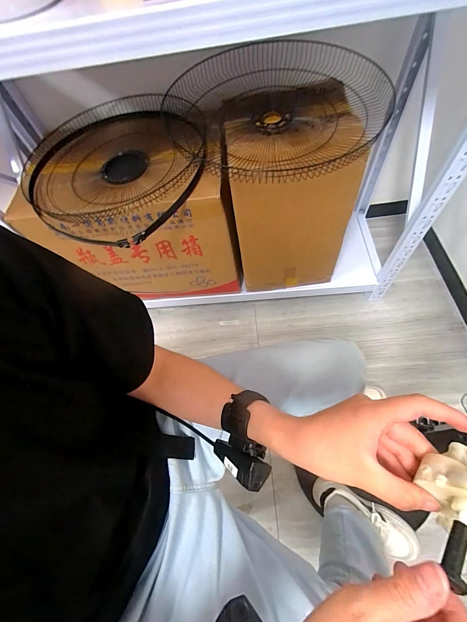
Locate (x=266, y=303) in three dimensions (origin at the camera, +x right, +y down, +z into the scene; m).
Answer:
(0.141, -0.032, 1.202)

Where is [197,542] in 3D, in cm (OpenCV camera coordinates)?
(-5.0, 32.5, 39.4)

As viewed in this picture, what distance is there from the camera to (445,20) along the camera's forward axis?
654 mm

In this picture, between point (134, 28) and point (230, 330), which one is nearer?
point (134, 28)

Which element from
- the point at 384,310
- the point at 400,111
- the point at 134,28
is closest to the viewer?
the point at 134,28

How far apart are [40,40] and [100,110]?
20.12 inches

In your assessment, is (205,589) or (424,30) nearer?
(205,589)

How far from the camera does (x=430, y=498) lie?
0.700 ft

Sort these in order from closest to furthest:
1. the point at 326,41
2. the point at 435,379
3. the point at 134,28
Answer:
the point at 134,28, the point at 326,41, the point at 435,379

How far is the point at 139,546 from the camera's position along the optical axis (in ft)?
1.204

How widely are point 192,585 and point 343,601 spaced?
0.294 metres

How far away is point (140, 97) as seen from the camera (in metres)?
0.877

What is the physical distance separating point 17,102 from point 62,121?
0.127 m

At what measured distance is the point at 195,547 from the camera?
0.390 metres

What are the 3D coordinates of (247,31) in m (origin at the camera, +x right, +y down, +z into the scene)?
(0.020, -0.414, 0.415)

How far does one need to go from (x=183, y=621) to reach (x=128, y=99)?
121.3cm

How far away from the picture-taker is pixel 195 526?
1.315ft

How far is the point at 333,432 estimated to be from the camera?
9.38 inches

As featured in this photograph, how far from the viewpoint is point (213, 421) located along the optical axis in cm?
34.3

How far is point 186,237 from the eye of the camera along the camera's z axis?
80.6 centimetres

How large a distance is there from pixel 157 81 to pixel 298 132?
0.460 meters

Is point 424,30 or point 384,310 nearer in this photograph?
point 424,30

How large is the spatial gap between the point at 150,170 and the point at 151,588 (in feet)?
2.853
